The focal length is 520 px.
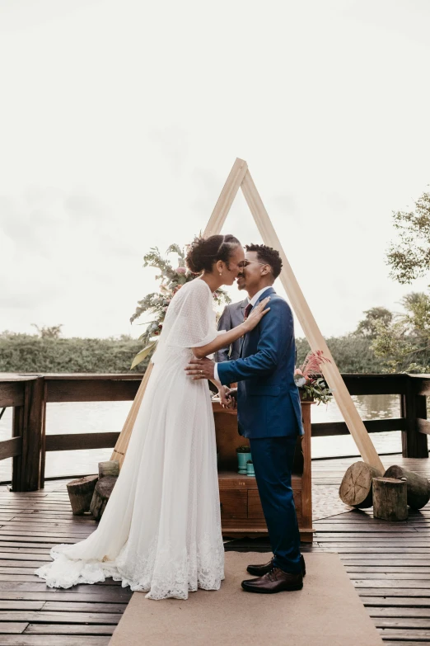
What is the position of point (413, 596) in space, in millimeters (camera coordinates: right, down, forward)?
(1030, 1412, 2715)

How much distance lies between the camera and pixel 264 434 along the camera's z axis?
2.70m

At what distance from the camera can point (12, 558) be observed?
3.29 meters

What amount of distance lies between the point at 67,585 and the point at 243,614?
99 cm

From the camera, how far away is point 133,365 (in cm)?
475

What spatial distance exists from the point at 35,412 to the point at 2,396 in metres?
0.46

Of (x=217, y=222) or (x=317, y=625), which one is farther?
(x=217, y=222)

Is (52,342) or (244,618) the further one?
(52,342)

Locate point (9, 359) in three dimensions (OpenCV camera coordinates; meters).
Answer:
(-3.99, 0.70, 10.17)

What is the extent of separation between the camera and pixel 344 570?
3.10m

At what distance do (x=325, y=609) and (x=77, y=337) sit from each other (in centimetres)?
849

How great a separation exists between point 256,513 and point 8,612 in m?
1.83

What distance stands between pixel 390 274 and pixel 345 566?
9390 millimetres

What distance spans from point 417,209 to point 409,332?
2699 mm

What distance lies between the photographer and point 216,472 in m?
2.90

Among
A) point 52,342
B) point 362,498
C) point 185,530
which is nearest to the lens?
point 185,530

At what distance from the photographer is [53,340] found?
33.6 ft

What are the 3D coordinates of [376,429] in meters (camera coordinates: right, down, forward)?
(2.10, 1.39, 6.84)

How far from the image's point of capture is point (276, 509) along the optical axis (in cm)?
268

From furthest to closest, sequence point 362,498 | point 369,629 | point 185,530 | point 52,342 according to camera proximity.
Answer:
point 52,342
point 362,498
point 185,530
point 369,629

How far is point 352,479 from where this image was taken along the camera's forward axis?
4660 mm

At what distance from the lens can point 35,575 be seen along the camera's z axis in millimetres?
3002
